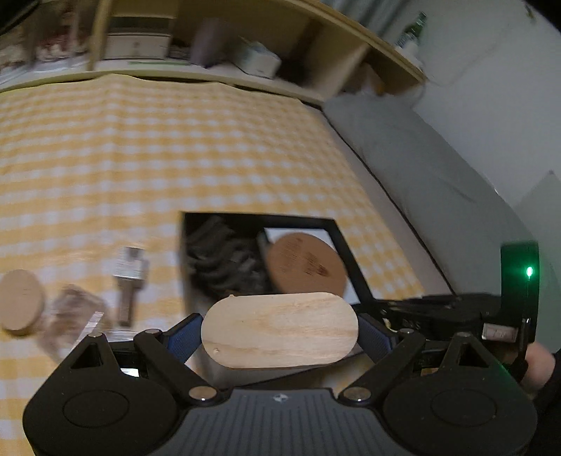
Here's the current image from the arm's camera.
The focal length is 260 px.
[request] Let me know the depth of pixel (120, 156). Roughly is fine.
[reply] 32 centimeters.
[request] Give me the depth of pixel (428, 116). Roughly is fine.
[reply] 77 centimeters.
[request] I want to know how far pixel (341, 166) is from the camera. Roughly is fine.
[reply] 57 centimeters.
